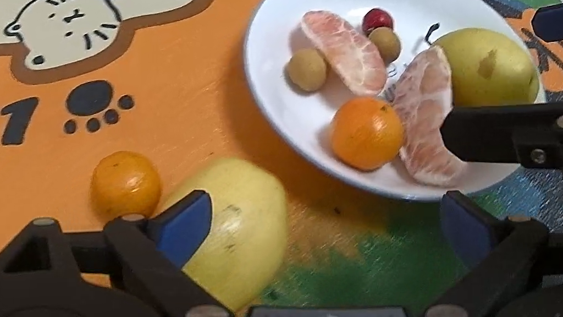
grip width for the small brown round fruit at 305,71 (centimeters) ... 2.7
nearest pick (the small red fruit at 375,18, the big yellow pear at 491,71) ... big yellow pear
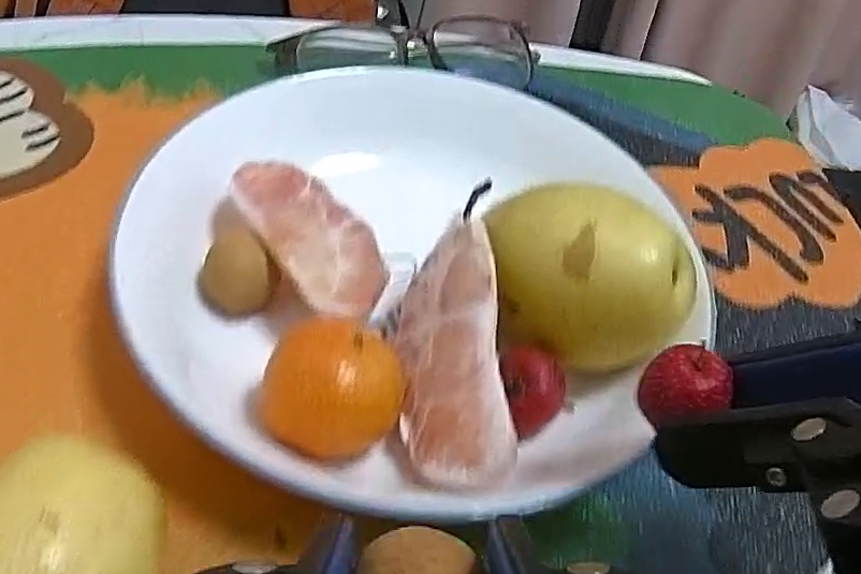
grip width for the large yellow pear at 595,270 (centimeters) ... 6.3
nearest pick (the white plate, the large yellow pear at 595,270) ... large yellow pear
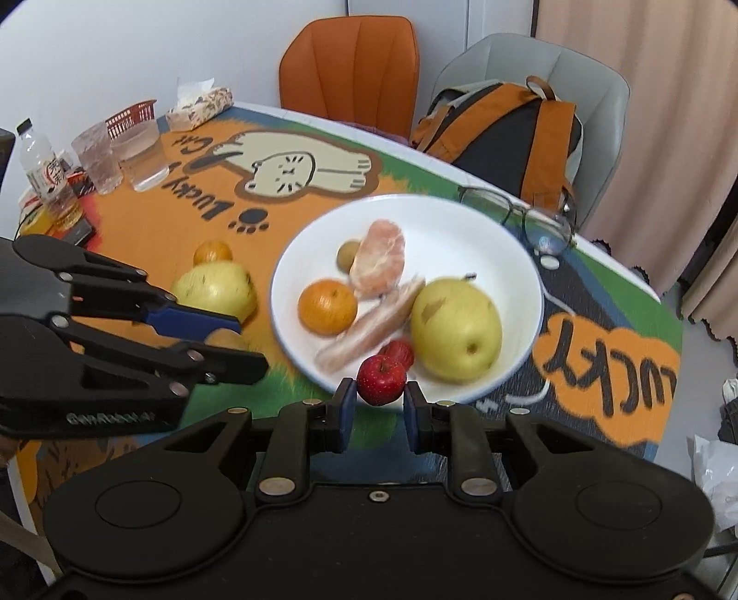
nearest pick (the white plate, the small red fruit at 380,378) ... small red fruit
